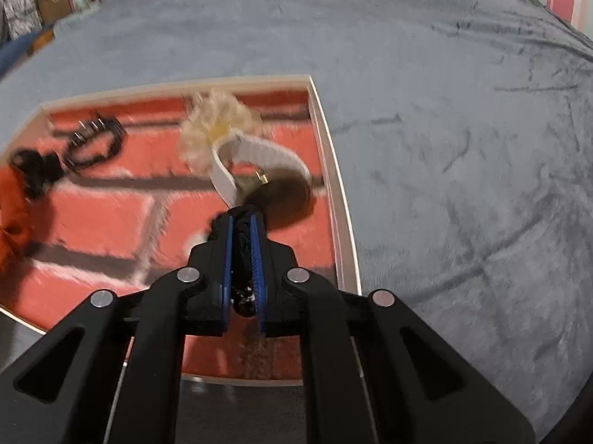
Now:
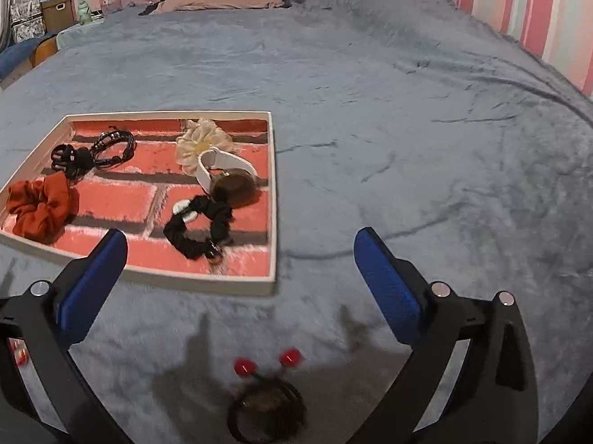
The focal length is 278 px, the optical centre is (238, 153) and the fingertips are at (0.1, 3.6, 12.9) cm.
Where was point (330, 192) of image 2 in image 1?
[408, 190]
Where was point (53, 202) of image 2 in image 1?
[11, 226]
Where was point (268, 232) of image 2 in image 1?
[336, 265]
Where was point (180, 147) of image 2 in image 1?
[186, 135]
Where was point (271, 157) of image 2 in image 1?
[323, 141]
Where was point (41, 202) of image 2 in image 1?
out of view
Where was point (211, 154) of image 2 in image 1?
[234, 143]
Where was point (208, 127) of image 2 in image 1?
[225, 103]
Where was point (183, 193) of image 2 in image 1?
[192, 207]
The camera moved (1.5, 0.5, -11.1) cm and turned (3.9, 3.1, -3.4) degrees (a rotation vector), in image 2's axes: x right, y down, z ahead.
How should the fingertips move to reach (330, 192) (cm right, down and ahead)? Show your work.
In image 1: (408, 190)
Lens distortion: too large to triangulate
Depth ≈ 29.4 cm
Right of the camera ≈ 10.2 cm
Down from the camera ≈ 4.3 cm
Offset = (right, down, depth) − fingertips = (10.2, 4.3, 29.4) − (0.1, 3.6, 12.9) = (10.1, 0.7, 16.5) cm
If I closed now, would that point be between the fingertips? no
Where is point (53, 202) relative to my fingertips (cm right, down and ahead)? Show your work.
In image 1: (11, 226)
Lens distortion: too large to triangulate
Depth ≈ 24.9 cm
Right of the camera ≈ -20.1 cm
Down from the camera ≈ 5.4 cm
Offset = (right, down, depth) − fingertips = (-20.1, 5.4, 24.9) − (0.1, 3.6, 12.9) = (-20.2, 1.8, 12.0) cm
If I closed now, would that point be between the fingertips? no
